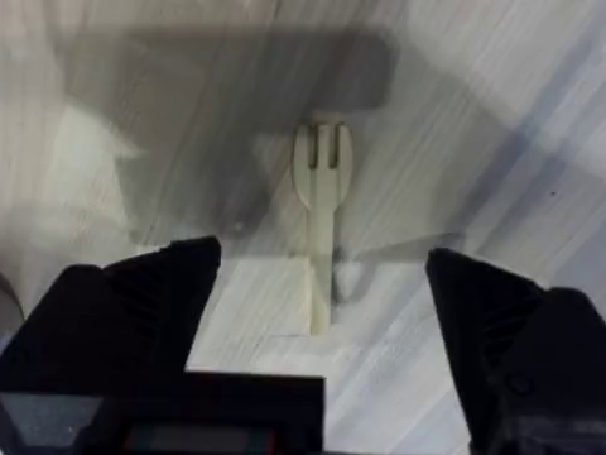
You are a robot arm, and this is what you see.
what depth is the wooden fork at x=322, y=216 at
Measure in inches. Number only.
8.3
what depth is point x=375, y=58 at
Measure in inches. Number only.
7.0
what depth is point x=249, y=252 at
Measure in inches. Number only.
8.7
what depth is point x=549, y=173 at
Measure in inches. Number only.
8.1
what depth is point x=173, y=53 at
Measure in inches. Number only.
6.8
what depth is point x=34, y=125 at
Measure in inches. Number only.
7.3
